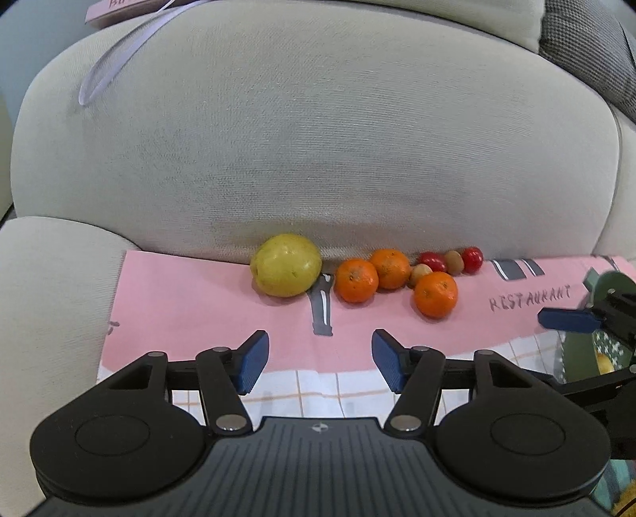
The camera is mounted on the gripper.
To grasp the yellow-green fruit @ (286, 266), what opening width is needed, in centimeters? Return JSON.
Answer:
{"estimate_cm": 6.7}
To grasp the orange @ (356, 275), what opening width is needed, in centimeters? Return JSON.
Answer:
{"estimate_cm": 4.0}
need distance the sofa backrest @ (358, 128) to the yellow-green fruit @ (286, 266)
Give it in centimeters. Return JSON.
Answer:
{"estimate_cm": 14.1}
